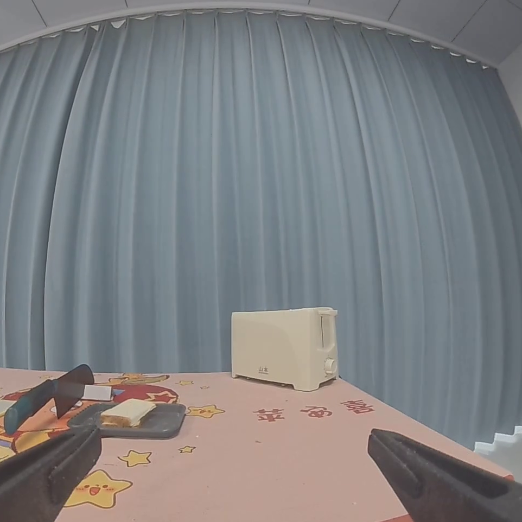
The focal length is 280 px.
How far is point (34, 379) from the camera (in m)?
0.598
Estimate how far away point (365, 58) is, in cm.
133.0
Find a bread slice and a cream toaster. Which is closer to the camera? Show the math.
Bread slice: pixel (126, 414), depth ≈ 34.6 cm
Cream toaster: pixel (282, 347), depth ≈ 55.7 cm
Comparison: 34.6 < 55.7
Answer: bread slice
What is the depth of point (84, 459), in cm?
7.9
